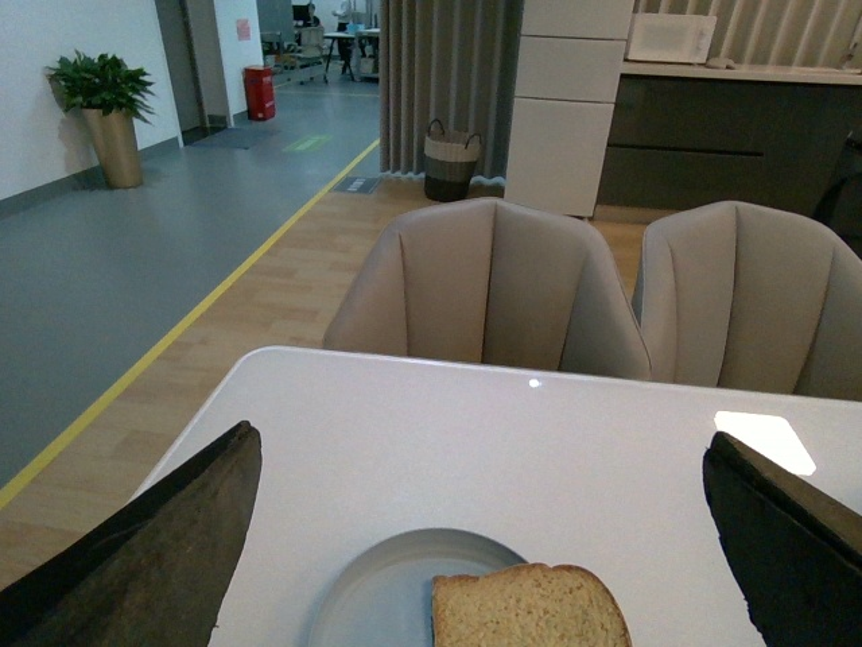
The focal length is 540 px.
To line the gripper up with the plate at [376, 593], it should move 0.054m to the left and 0.351m down.
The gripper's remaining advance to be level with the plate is 0.205m.
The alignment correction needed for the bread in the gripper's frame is 0.069m to the right and 0.321m down.
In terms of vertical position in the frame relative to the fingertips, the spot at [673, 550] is further down.
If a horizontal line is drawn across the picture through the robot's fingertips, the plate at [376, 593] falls below it.
